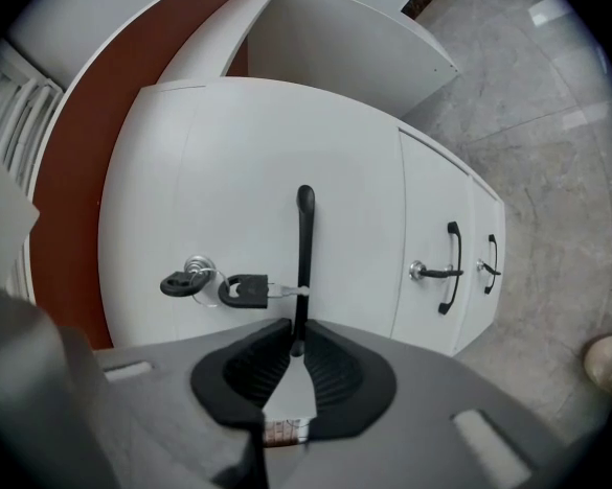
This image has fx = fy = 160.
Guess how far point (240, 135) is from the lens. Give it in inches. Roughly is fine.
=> About 4 inches.
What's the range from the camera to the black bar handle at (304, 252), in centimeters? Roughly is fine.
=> Roughly 11 centimeters.
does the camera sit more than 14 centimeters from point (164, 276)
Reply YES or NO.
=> NO
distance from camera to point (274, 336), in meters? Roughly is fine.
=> That's 0.09 meters.
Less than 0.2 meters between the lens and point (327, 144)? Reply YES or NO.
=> YES
